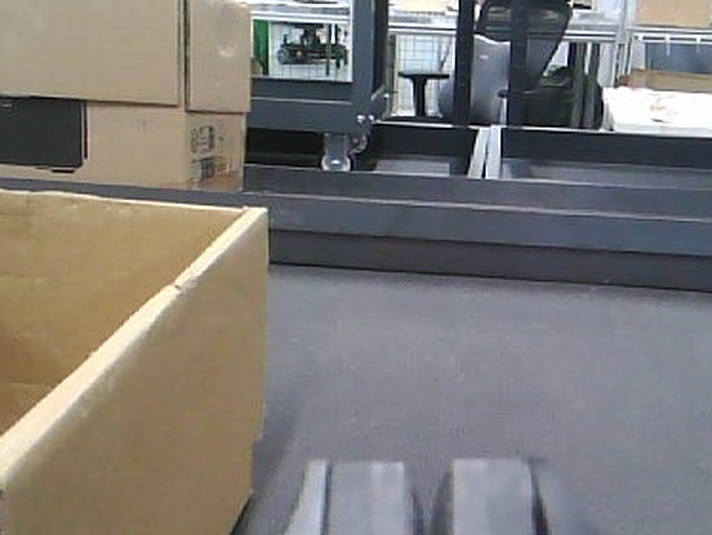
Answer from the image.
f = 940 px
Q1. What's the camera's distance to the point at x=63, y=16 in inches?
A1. Depth: 39.7 inches.

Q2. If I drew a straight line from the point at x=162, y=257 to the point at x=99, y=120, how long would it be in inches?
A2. Estimated: 20.1 inches.

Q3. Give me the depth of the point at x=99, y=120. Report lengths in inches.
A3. It's 40.8 inches away.

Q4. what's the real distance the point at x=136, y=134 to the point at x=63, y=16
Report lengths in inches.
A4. 5.4 inches

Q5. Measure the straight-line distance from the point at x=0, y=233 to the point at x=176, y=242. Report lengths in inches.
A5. Roughly 4.3 inches.

